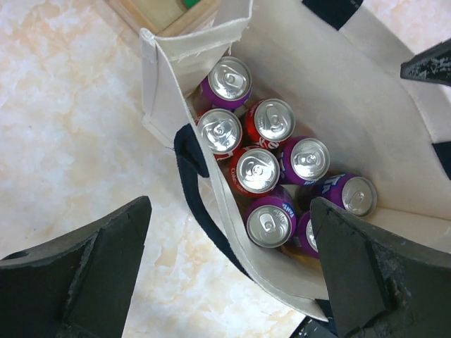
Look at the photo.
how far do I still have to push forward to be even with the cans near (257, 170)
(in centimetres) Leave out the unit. 13.1
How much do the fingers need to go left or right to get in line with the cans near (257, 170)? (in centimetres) right: 3.2
